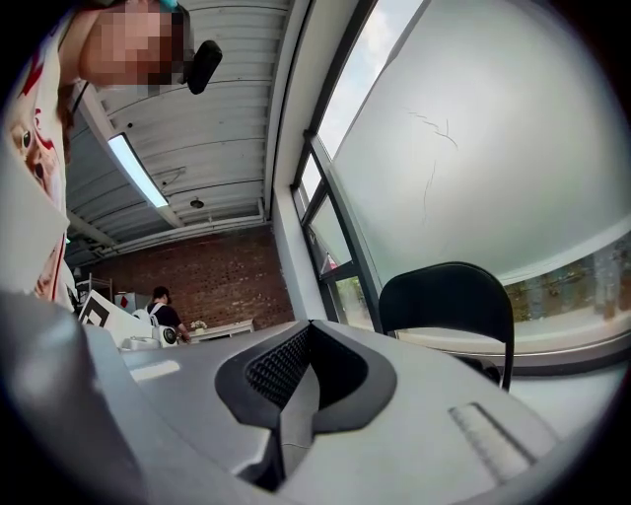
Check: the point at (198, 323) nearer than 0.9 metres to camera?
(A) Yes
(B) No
B
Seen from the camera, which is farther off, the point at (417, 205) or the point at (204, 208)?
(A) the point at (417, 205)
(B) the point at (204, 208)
B
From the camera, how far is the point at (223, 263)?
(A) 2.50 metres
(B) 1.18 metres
A
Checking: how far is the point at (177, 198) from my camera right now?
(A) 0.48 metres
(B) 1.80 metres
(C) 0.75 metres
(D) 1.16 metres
B
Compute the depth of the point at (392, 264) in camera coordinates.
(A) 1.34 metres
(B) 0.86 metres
B
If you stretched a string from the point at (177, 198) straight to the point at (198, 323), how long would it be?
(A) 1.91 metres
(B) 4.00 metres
A
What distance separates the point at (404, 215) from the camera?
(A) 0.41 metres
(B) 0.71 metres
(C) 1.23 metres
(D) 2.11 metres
B
